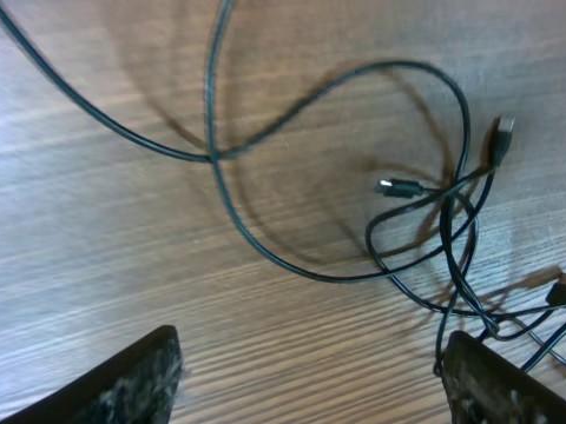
the plug at pixel (499,143) lateral offset: right: 4 in
end effector to the plug at pixel (499,143) axial: 6 in
